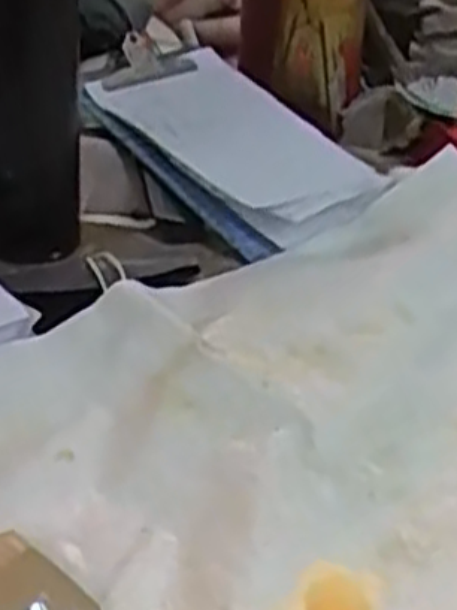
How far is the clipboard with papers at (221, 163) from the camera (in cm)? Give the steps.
Endpoints: (93, 80), (310, 238)
Actual size ≈ 20.2 cm
Apparent size = sqrt((310 - 93)^2 + (238 - 80)^2) = 268 px
Focal length ≈ 1010 px
Depth = focal length * actual size / apparent size = 1010 * 20.2 / 268 = 76.1 cm
